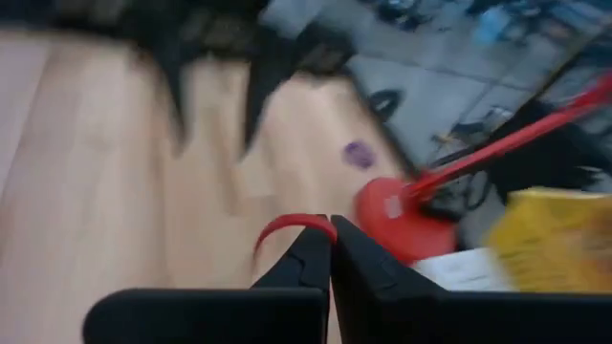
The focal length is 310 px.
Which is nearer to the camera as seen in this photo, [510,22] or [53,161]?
[53,161]

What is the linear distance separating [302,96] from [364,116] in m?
0.129

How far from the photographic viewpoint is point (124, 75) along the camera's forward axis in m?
0.444

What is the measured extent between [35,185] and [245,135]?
25.9 cm

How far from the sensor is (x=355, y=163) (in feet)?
1.627

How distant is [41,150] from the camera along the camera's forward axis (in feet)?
1.066

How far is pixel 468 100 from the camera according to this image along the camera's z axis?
3.082 metres

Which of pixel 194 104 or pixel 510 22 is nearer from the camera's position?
pixel 194 104

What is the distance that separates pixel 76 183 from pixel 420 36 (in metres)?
4.357

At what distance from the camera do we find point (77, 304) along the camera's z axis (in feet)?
0.822

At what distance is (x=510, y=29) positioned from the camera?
372.0 cm

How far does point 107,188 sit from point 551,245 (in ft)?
1.302

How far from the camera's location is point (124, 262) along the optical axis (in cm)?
28.3

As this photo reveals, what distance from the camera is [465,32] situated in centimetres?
415.7

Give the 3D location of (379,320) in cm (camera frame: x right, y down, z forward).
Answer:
(1.4, 2.7, 5.7)

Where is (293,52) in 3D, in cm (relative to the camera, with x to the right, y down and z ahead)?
(-0.7, -7.6, 19.2)

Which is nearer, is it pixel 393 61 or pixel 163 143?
pixel 163 143

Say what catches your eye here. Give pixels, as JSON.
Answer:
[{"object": "red band", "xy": [297, 219]}]
